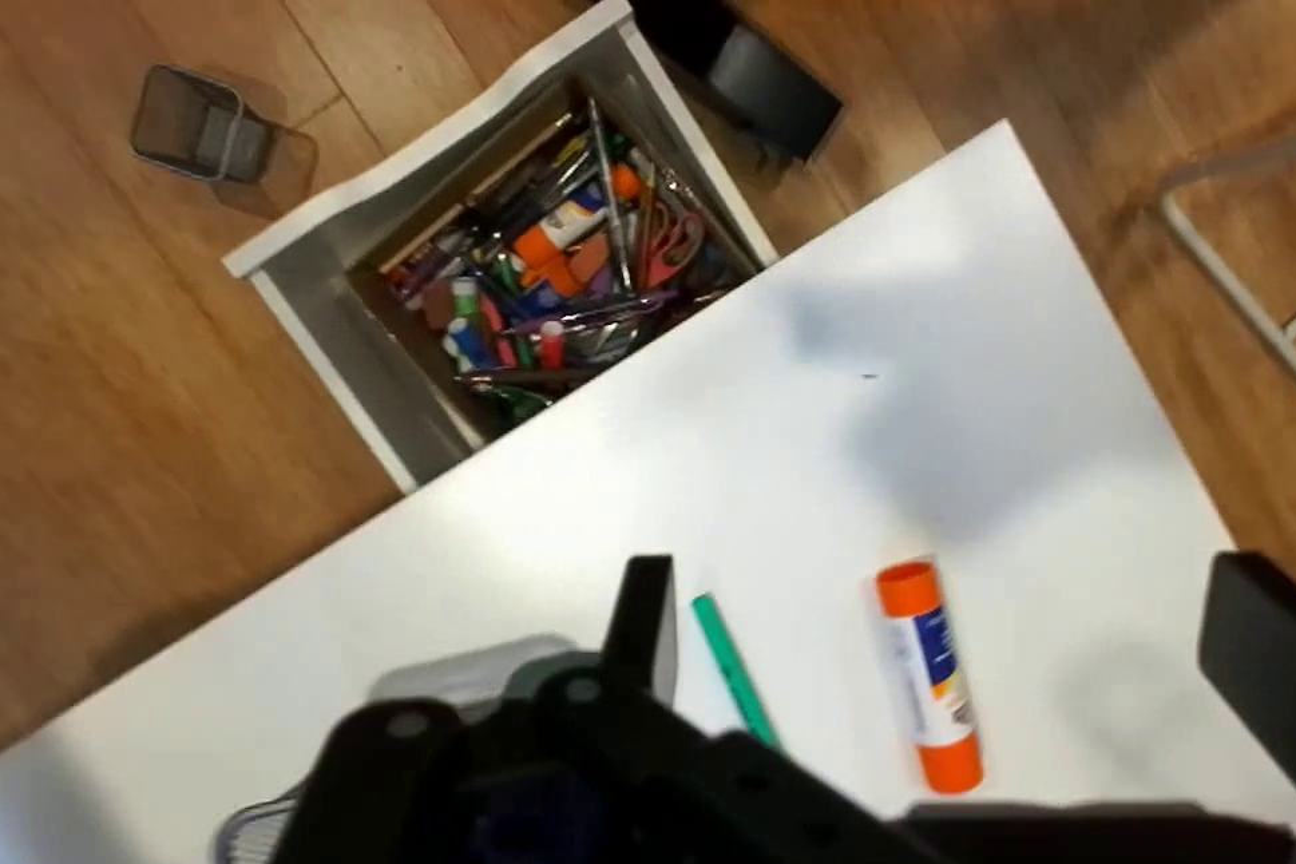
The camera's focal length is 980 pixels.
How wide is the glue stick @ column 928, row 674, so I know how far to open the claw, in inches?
1 in or so.
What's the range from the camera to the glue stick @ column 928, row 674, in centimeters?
43 cm, roughly.
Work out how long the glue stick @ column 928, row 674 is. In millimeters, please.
I make the glue stick @ column 928, row 674 about 108 mm.
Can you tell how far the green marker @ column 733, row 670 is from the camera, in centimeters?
It's roughly 45 cm from the lens.
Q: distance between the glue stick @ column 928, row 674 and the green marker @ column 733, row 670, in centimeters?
Roughly 9 cm in a straight line.
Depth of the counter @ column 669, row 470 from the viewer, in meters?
Depth: 0.44 m.
